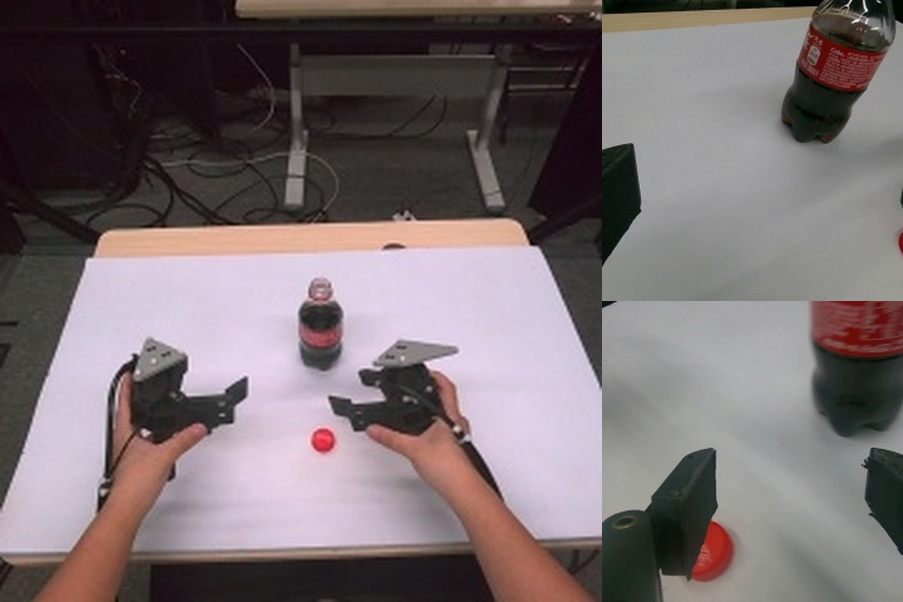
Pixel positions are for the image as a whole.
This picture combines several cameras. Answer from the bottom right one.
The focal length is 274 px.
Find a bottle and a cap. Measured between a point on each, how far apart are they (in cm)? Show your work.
Bottle: pixel (862, 376), depth ~ 14.4 cm
Cap: pixel (715, 548), depth ~ 14.3 cm
Difference across the image ~ 11.9 cm
Depth difference = 14.4 - 14.3 = 0.1 cm
Total distance = sqrt(difference across the image**2 + depth difference**2) = sqrt(11.9**2 + 0.1**2) = 11.9 cm
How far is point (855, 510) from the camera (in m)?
0.154
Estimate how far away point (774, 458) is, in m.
0.185
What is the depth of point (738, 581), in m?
0.140
